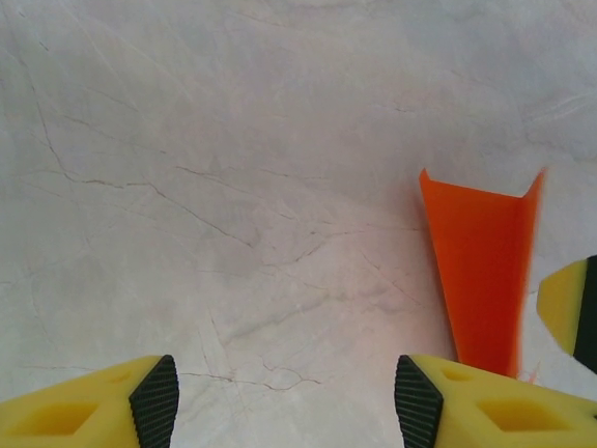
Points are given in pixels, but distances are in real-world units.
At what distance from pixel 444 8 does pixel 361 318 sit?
242mm

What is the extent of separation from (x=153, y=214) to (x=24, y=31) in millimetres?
98

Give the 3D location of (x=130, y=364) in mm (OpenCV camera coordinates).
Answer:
(-35, 29, 83)

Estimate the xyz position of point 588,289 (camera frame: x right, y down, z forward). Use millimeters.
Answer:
(100, 23, 143)

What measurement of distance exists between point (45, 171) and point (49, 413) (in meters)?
0.14

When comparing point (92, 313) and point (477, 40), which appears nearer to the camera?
point (92, 313)

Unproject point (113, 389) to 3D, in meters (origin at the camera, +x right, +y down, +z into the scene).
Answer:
(-0.033, 0.030, 0.072)

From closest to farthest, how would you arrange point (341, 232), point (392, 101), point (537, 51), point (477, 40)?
point (341, 232) → point (392, 101) → point (477, 40) → point (537, 51)

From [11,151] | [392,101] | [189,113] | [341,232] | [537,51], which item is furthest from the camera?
[537,51]

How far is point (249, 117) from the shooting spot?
0.22 metres

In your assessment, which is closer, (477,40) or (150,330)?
(150,330)

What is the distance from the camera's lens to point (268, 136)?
0.23m

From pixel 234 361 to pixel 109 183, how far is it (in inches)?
4.13

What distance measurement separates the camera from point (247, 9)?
229 mm

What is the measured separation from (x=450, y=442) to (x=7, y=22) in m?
0.22

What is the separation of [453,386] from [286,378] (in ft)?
0.50

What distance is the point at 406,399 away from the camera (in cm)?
8.8

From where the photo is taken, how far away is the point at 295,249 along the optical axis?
225mm

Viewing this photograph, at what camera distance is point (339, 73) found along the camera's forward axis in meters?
0.26

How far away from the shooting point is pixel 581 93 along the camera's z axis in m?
0.39

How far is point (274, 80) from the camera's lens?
23.2 cm

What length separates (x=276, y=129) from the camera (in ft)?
0.75

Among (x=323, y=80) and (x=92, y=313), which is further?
(x=323, y=80)
